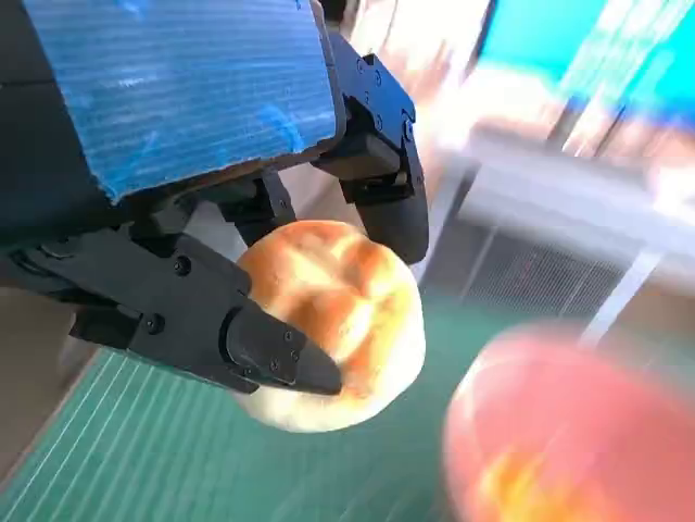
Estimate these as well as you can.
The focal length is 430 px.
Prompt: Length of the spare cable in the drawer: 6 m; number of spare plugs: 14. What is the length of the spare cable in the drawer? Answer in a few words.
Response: 6 m

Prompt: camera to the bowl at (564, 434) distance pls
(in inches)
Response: 11.6 inches.

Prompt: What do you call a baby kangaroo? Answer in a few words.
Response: A joey

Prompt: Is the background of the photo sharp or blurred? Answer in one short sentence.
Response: The background is blurred, as if by motion.

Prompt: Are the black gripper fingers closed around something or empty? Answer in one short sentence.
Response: The fingers are closed around a round bread roll.

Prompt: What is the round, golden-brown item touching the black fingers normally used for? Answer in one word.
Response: Eating

